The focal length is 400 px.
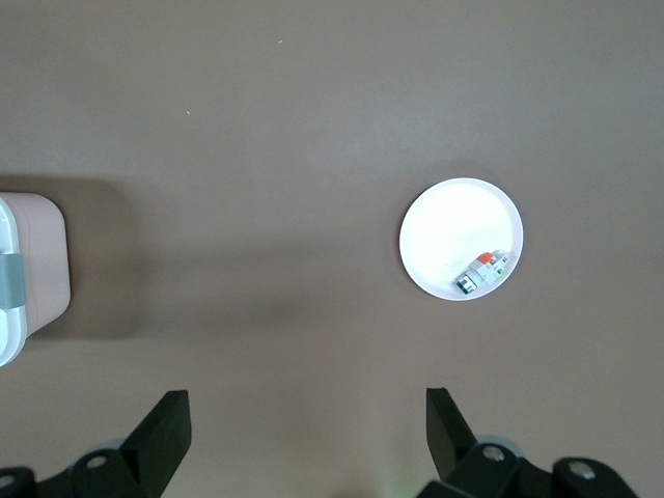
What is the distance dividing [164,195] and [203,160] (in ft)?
0.27

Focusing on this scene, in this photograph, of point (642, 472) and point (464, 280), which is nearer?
point (464, 280)

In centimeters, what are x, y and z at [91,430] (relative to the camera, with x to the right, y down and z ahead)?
(-40.8, 30.2, 66.7)

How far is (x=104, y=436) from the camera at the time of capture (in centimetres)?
66.9

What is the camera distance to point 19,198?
0.53 meters

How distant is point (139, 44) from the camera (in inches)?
22.35

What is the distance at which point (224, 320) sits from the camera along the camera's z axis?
63.6 centimetres

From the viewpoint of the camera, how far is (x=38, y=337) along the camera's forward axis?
640 mm

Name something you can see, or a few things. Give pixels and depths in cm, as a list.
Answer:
- white box (21, 270): 47.4 cm
- pink plate (446, 229): 60.9 cm

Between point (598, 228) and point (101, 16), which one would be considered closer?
point (101, 16)

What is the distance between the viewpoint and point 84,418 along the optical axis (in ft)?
2.18

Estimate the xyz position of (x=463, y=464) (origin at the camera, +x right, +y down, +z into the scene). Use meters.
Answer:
(0.033, 0.055, 0.102)

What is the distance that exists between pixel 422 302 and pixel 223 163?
372 mm

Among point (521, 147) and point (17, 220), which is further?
point (521, 147)

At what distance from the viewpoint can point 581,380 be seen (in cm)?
65.5

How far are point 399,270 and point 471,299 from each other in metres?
0.12

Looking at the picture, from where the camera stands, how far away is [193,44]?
1.865 feet

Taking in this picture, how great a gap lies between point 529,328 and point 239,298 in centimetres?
46.5
